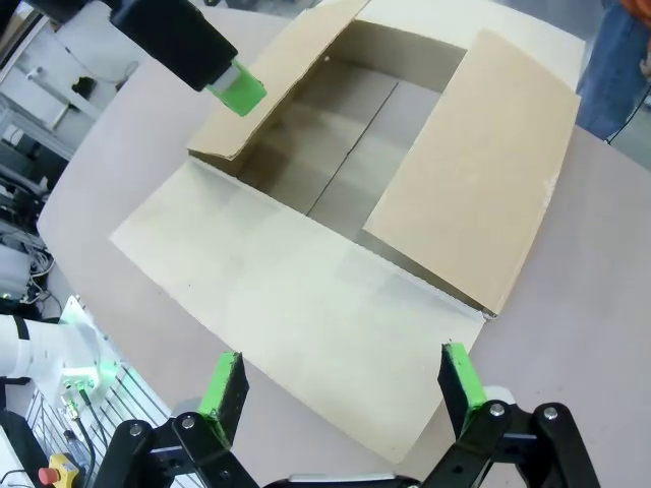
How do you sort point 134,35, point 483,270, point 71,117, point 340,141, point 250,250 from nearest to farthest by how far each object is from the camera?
1. point 134,35
2. point 483,270
3. point 250,250
4. point 340,141
5. point 71,117

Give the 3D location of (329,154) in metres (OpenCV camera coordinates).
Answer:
(0.003, -0.123, 0.453)

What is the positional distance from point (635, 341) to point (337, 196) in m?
0.395

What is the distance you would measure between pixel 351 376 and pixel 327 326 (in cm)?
4.3

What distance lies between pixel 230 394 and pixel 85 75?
2.958 metres

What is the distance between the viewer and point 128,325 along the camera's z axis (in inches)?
18.51

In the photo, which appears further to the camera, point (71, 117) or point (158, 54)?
point (71, 117)

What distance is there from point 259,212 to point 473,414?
0.277 metres

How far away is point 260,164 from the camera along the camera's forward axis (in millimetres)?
475

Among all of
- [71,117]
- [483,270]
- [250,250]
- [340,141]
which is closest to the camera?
[483,270]

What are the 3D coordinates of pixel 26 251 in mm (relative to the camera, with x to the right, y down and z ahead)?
(-1741, -1, 1643)

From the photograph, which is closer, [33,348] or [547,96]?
[547,96]

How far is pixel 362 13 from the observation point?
1.280ft

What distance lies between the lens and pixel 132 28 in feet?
0.392

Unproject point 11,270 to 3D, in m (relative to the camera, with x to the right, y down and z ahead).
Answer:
(-1.769, 0.107, 1.529)

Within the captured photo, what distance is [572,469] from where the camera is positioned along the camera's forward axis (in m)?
0.063

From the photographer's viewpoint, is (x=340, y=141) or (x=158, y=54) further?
(x=340, y=141)

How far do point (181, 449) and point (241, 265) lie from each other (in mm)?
229

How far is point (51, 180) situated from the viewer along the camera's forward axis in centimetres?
157.4

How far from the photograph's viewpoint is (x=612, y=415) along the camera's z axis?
0.936 ft

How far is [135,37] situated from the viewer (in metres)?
0.123

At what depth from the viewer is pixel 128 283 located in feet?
1.607

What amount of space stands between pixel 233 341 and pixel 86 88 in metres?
2.701
